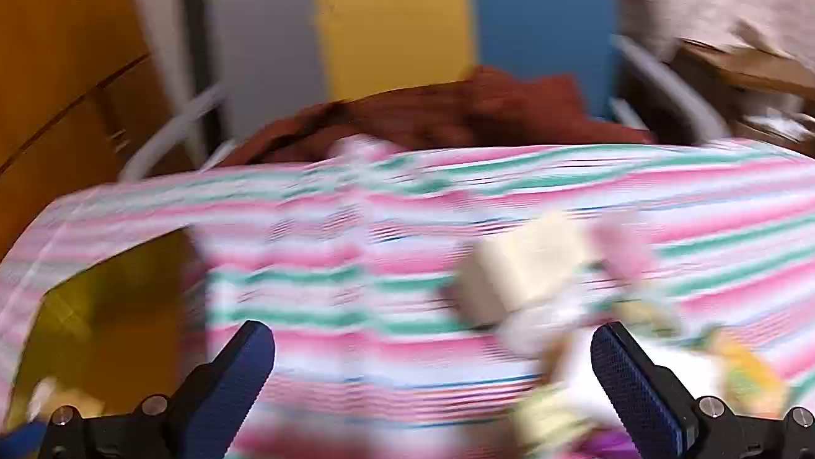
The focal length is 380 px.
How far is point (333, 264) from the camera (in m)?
0.343
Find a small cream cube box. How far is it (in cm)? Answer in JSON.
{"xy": [517, 268], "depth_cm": 23.9}
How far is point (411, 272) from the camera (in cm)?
33.4
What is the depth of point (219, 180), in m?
0.502
